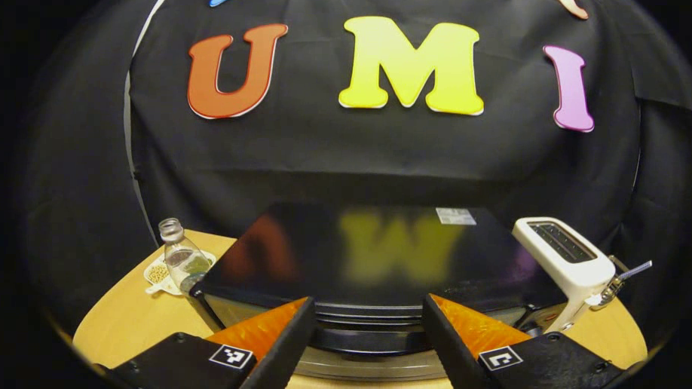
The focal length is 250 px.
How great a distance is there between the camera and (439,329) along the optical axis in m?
0.098

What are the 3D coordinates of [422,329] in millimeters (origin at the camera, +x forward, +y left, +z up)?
(129, -47, -101)

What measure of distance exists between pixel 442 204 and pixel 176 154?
0.748 meters

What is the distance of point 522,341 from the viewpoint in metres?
0.062

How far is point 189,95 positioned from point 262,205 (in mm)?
419

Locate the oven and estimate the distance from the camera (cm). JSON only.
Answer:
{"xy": [378, 260], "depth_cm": 19.1}

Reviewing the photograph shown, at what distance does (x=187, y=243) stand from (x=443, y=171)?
507 mm

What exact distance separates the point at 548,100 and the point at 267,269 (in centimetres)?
70.3

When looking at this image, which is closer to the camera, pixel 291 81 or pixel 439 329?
pixel 439 329

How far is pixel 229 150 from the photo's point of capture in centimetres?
55.3

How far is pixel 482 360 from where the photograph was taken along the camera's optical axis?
0.055 metres

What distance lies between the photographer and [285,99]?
1.647 ft

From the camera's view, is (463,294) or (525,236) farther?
(525,236)

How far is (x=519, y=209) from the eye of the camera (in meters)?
0.505

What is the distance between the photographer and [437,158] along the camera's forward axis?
1.647ft

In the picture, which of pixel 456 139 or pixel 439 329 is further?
pixel 456 139

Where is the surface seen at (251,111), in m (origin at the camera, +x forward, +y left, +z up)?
(0.517, 0.232, 0.225)

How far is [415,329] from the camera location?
130mm
